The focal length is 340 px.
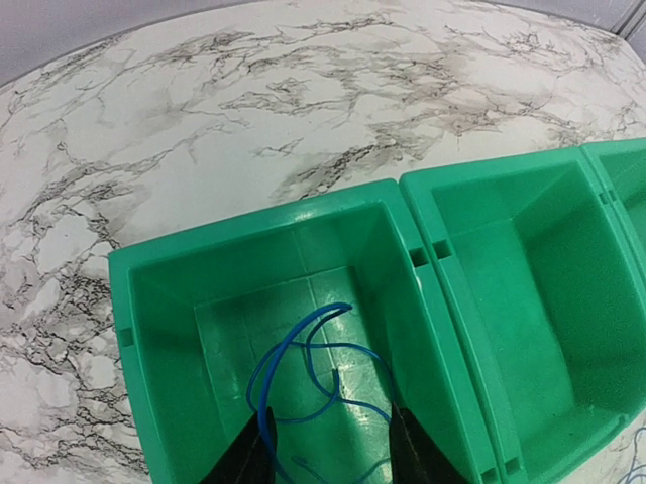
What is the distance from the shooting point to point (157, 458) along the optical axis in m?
0.093

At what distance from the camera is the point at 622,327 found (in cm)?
13.7

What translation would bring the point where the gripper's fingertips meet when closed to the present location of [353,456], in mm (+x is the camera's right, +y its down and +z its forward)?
(13, 61, 71)

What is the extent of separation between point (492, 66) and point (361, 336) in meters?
0.294

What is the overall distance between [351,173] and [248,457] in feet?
0.622

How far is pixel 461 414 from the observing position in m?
0.104

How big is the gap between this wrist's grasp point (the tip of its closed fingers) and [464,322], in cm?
5.9

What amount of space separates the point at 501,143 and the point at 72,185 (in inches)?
13.60

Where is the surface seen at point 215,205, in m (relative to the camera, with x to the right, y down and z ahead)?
(-0.074, -0.028, 0.211)

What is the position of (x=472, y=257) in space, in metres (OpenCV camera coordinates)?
(0.093, 0.006, 0.207)

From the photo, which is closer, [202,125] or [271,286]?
[271,286]

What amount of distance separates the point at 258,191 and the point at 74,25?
13.00 inches

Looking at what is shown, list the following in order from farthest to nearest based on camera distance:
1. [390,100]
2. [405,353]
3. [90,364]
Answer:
1. [390,100]
2. [90,364]
3. [405,353]

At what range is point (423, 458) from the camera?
0.211 ft

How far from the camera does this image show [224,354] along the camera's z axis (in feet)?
0.583

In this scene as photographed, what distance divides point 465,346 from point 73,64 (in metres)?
0.425

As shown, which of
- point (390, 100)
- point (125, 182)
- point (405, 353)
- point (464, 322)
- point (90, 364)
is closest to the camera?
point (464, 322)

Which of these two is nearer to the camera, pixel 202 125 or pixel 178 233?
pixel 178 233

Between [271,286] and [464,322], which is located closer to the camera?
[464,322]

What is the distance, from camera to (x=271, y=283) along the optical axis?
7.41 inches

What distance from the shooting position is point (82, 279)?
187 mm

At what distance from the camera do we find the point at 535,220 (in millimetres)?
196

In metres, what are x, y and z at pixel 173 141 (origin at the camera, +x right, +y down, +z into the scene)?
(-0.116, -0.080, 0.227)

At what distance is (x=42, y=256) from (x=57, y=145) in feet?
0.341

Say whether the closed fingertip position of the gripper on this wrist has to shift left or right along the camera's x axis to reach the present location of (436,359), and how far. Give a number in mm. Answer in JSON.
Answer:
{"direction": "right", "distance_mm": 37}

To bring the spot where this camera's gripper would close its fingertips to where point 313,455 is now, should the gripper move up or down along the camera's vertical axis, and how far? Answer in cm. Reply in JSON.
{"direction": "down", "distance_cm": 6.0}

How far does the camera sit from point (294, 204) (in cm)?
12.7
